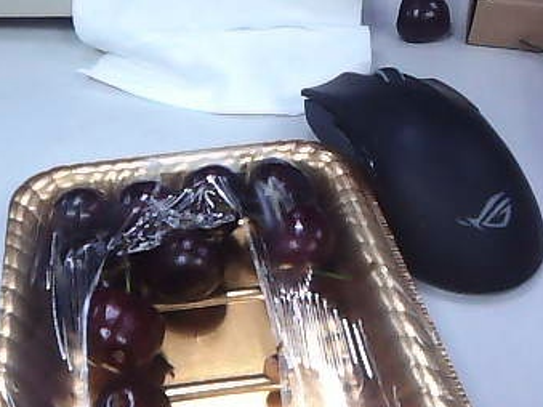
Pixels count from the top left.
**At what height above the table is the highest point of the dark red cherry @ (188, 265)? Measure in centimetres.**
approximately 2.8 cm

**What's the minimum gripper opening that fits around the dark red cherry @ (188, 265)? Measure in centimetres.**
approximately 3.0 cm

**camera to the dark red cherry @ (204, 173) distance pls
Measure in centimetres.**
approximately 28.0 cm

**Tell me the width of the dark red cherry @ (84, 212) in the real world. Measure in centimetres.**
approximately 2.3 cm

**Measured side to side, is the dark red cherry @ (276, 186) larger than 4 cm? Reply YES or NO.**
NO

